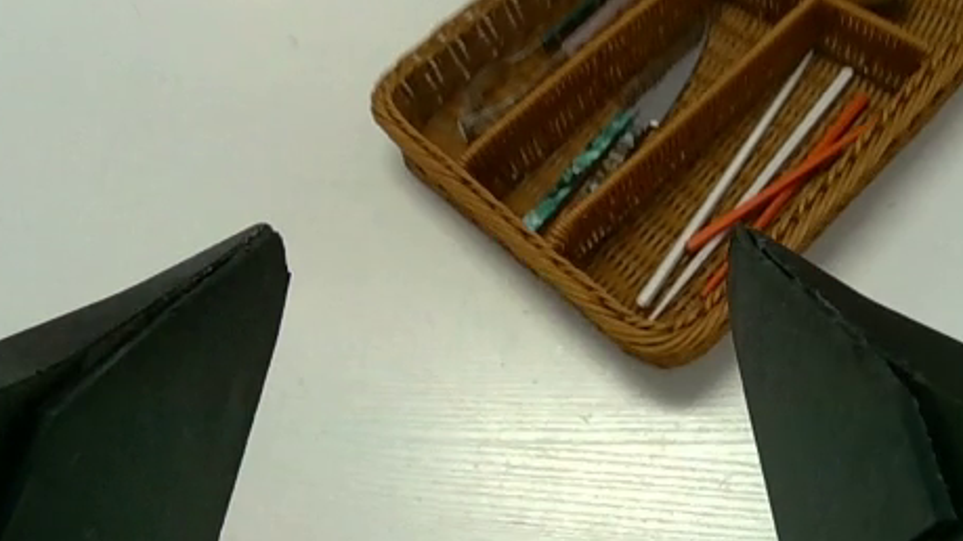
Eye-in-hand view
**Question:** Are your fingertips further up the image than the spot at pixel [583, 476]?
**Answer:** Yes.

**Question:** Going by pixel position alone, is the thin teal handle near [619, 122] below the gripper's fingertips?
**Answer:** No.

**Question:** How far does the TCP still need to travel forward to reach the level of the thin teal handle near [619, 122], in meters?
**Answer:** 0.305 m.

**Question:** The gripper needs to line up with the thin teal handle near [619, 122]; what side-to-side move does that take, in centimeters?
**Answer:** Right: 6.1 cm.

